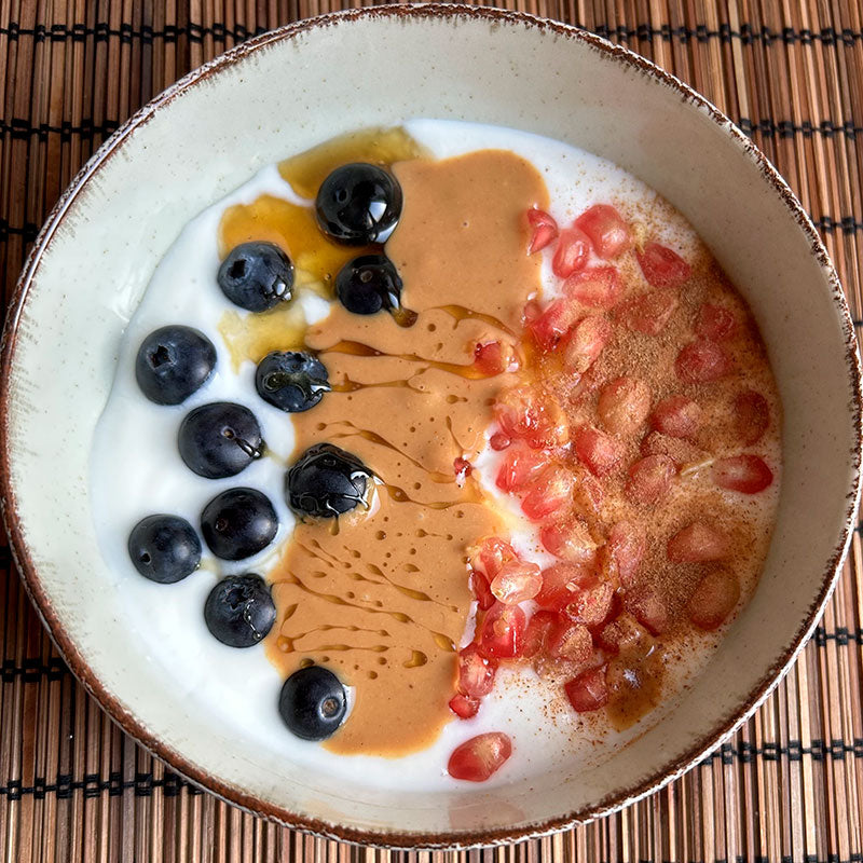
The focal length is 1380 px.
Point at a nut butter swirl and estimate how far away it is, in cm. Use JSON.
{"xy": [413, 448], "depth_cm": 24.9}
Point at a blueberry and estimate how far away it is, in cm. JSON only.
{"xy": [358, 204], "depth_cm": 24.3}
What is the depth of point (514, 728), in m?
0.243
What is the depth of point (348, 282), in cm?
24.7
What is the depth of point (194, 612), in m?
0.245
